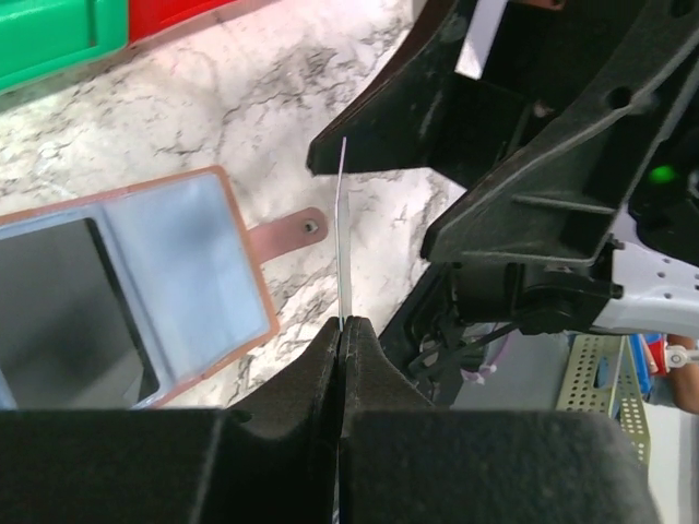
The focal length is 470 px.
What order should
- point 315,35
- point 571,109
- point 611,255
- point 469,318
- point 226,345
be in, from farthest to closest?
point 469,318 → point 611,255 → point 315,35 → point 226,345 → point 571,109

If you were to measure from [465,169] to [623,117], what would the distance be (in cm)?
8.0

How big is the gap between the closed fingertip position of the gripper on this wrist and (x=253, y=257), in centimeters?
13.9

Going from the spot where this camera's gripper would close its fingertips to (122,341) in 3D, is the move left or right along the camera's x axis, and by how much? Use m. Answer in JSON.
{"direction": "left", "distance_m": 0.100}

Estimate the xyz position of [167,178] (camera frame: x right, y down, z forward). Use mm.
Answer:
(-91, -42, 241)

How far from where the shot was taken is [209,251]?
0.821ft

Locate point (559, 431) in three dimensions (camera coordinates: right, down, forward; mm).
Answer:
(15, 12, 32)

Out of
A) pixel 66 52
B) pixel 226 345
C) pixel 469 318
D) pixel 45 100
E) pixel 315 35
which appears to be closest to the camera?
pixel 66 52

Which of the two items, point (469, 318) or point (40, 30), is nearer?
point (40, 30)

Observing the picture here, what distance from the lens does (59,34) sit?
17.7cm

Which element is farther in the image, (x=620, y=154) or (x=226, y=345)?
(x=226, y=345)

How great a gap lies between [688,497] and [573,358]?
200.7 cm

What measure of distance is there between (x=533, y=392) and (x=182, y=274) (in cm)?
57.4

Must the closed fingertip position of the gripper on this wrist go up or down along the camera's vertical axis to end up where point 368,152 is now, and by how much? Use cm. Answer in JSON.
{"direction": "up", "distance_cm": 7.1}

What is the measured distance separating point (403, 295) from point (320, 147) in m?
0.236

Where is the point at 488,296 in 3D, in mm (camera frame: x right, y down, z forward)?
(130, 32, 438)

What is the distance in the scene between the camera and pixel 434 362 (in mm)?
430

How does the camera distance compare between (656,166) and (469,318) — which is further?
(469,318)

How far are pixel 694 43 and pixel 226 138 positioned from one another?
0.739 feet

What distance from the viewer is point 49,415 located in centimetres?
3.4

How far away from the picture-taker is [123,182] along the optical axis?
0.231m

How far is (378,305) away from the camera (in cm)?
38.5

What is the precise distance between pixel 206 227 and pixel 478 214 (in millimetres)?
152

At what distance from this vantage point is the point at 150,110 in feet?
0.799

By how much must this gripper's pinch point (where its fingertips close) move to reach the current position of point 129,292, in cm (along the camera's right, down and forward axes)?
(-9.9, -0.7, 7.0)

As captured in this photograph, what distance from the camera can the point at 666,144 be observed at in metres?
0.250

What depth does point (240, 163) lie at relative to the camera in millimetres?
287
